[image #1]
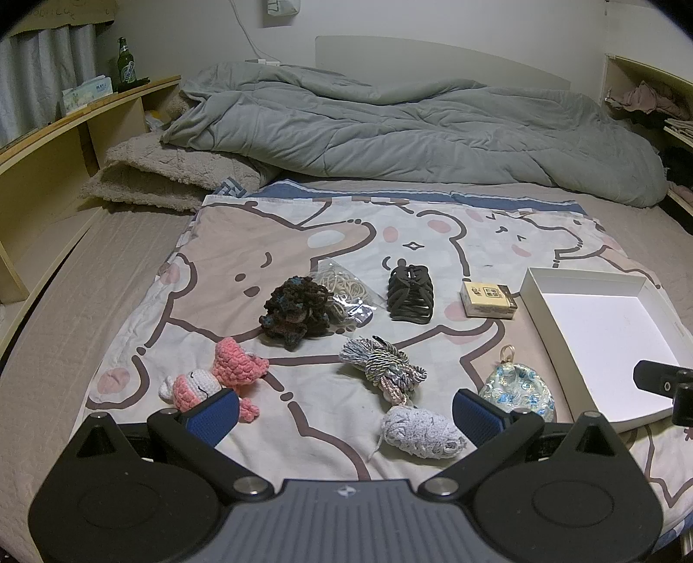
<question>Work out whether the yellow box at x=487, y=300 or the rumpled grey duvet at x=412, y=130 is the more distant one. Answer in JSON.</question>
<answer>{"estimate": "rumpled grey duvet"}</answer>
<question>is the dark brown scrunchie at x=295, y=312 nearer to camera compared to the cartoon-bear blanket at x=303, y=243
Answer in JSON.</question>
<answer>{"estimate": true}</answer>
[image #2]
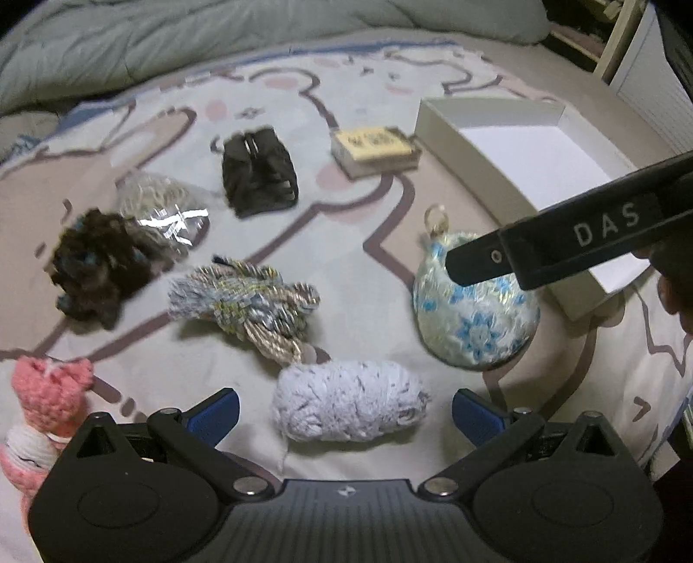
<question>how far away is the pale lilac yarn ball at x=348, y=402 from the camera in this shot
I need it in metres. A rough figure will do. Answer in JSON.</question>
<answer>{"estimate_m": 0.15}</answer>
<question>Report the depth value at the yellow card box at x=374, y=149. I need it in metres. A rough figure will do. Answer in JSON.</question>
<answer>{"estimate_m": 0.27}</answer>
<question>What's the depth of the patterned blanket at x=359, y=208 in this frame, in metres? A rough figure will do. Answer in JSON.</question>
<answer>{"estimate_m": 0.26}</answer>
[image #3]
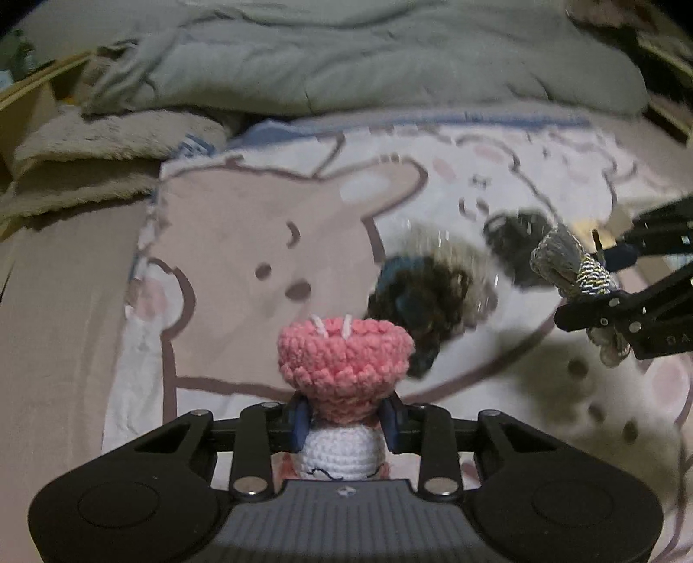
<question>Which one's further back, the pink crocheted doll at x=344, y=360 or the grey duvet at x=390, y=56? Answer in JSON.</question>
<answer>{"estimate": "grey duvet"}</answer>
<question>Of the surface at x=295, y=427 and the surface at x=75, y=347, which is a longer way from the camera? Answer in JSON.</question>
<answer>{"estimate": "surface at x=75, y=347"}</answer>
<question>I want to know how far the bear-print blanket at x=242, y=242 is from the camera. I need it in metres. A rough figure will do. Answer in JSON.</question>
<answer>{"estimate_m": 0.33}</answer>
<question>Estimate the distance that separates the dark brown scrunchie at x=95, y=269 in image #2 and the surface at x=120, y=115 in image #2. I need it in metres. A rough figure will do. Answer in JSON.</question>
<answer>{"estimate_m": 0.33}</answer>
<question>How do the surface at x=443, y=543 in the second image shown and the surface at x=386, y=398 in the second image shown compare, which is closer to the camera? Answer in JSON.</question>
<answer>{"estimate": "surface at x=443, y=543 in the second image shown"}</answer>
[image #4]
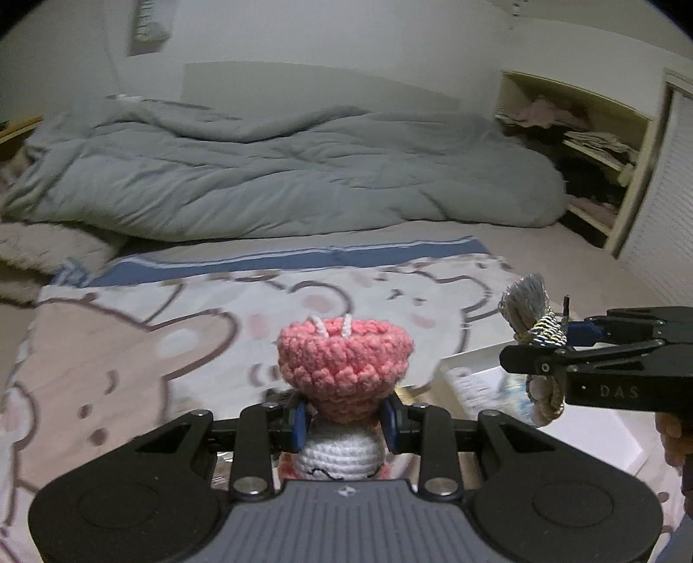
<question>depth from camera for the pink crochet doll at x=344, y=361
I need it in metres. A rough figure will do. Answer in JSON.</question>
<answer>{"estimate_m": 0.11}</answer>
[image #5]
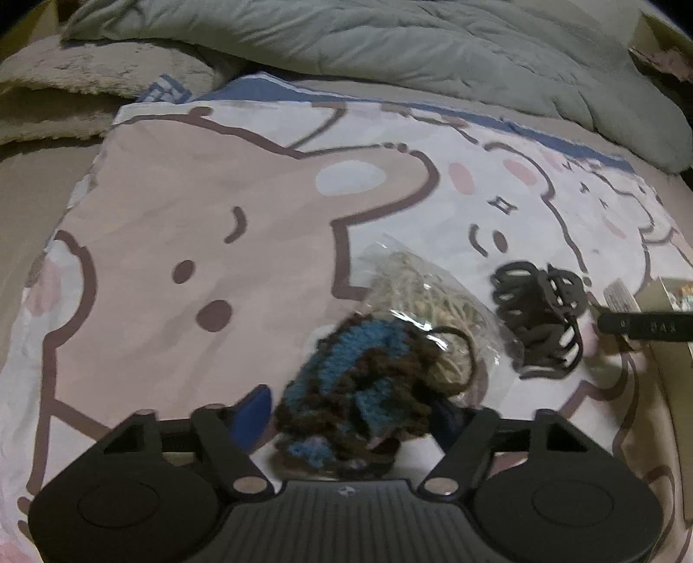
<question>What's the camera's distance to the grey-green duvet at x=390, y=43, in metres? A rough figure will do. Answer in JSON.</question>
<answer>{"estimate_m": 0.39}</answer>
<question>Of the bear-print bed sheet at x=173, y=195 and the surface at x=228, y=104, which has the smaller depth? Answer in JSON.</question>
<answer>{"estimate": "bear-print bed sheet at x=173, y=195"}</answer>
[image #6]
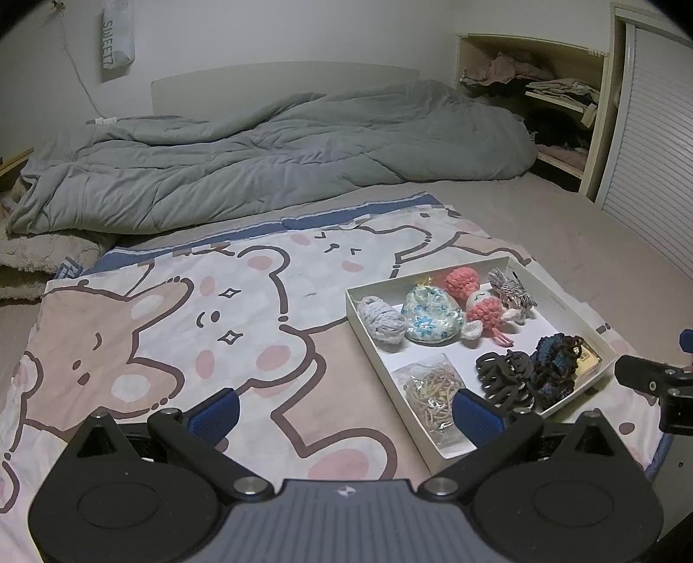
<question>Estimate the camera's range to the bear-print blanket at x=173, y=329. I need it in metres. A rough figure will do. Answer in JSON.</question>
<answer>{"estimate_m": 0.44}</answer>
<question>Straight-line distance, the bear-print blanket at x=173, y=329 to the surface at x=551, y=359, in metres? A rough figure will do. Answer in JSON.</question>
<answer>{"estimate_m": 0.52}</answer>
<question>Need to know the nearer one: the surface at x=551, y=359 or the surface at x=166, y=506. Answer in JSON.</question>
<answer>{"estimate": "surface at x=166, y=506"}</answer>
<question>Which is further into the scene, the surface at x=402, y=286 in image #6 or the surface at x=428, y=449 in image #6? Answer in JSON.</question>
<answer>{"estimate": "surface at x=402, y=286 in image #6"}</answer>
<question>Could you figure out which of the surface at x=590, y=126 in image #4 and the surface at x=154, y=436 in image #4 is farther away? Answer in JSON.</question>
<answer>{"estimate": "surface at x=590, y=126 in image #4"}</answer>
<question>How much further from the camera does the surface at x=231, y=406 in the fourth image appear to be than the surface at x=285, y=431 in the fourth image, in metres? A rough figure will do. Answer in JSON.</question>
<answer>{"estimate_m": 0.25}</answer>
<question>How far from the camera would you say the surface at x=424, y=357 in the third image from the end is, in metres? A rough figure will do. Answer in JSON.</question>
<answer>{"estimate_m": 0.45}</answer>
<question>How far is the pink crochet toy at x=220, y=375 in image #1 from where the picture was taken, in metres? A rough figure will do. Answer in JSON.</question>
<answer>{"estimate_m": 0.32}</answer>
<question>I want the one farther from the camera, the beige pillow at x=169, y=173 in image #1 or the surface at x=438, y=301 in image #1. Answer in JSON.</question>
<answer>{"estimate": "beige pillow at x=169, y=173 in image #1"}</answer>
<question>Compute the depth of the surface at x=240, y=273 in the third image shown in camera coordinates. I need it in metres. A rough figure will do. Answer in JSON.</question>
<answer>{"estimate_m": 0.31}</answer>
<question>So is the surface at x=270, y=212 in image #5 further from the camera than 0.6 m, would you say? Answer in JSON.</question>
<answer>{"estimate": false}</answer>
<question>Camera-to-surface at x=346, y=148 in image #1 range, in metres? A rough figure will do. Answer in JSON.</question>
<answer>{"estimate_m": 0.74}</answer>
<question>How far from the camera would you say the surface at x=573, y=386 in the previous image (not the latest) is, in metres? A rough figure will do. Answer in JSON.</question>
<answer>{"estimate_m": 0.20}</answer>
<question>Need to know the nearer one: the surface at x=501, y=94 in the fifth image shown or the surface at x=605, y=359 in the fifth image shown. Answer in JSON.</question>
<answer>{"estimate": "surface at x=605, y=359 in the fifth image shown"}</answer>
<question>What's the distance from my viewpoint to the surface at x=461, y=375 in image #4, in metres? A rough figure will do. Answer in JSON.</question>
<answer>{"estimate_m": 0.38}</answer>
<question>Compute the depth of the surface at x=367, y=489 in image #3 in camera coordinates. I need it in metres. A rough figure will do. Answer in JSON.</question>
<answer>{"estimate_m": 0.06}</answer>
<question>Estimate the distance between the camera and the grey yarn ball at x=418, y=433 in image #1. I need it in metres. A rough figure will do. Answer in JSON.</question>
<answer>{"estimate_m": 0.27}</answer>
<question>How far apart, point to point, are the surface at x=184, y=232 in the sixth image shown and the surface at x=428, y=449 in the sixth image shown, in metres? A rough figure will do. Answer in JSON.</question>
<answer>{"estimate_m": 0.72}</answer>
